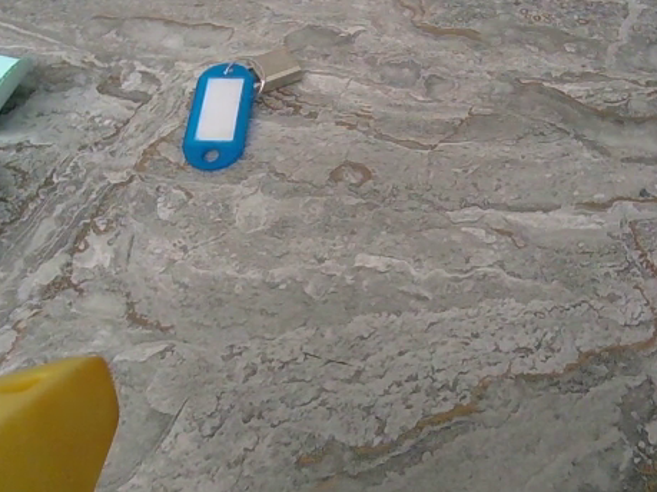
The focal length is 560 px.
Prompt: how far in front of the tool tip is the blue key tag, along the approach
A) 5 in
B) 22 in
C) 3 in
D) 11 in
Response: A

Prompt: Is it a move to the right to line the TCP up with the blue key tag?
A) Yes
B) No
Response: B

